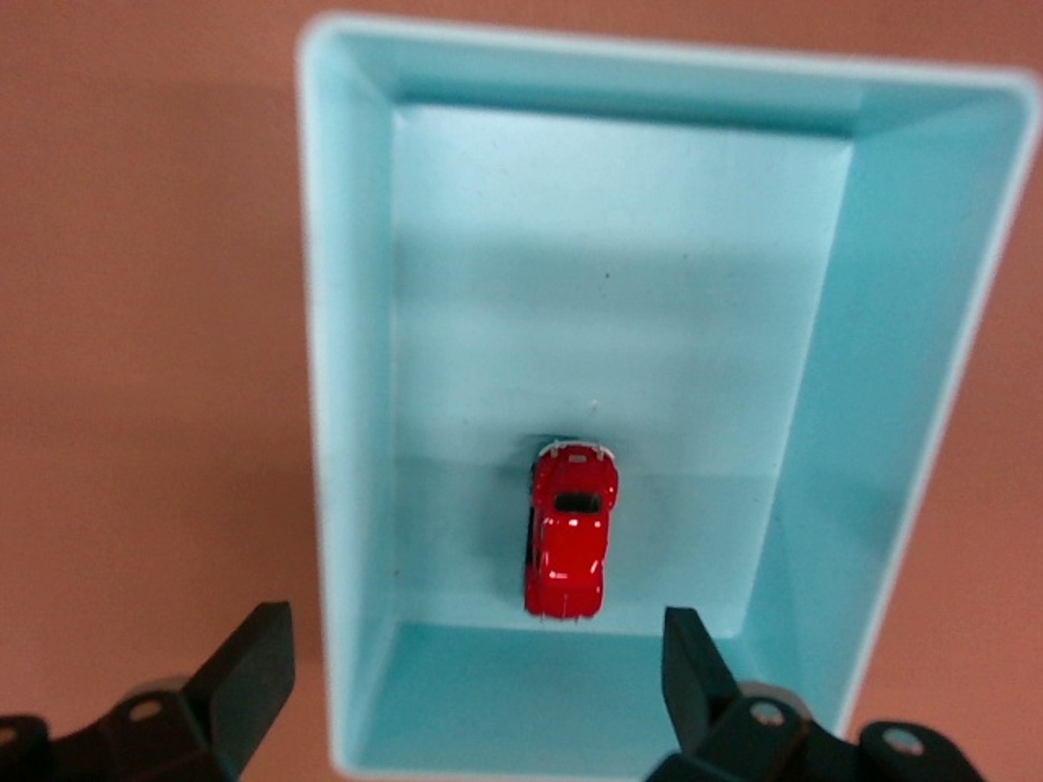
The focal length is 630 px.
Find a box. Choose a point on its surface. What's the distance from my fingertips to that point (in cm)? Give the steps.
Where the fingertips would meet: at (483, 623), depth ≈ 16.4 cm
Box: at (352, 487), depth ≈ 27.8 cm
Forward = object depth - fingertip depth = 27.8 - 16.4 = 11.4 cm
Right of the fingertips ≈ -6.5 cm
Down from the fingertips ≈ -1.8 cm
Straight-line distance = √(forward² + right² + down²) = √(11.4² + (-6.5)² + (-1.8)²) = 13.2 cm
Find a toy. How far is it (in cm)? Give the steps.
Position in the image: (572, 528)
Opposite edges: (529, 528), (609, 534)
Apparent span = √((609 - 529)² + (534 - 528)²) = 80 px
Physical span ≈ 4.1 cm
Distance from the camera = focal length · physical span / apparent span = 630 · 4.1 / 80 = 32.3 cm
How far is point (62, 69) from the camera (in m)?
0.284
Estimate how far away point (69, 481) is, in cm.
35.1
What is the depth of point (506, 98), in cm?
28.1
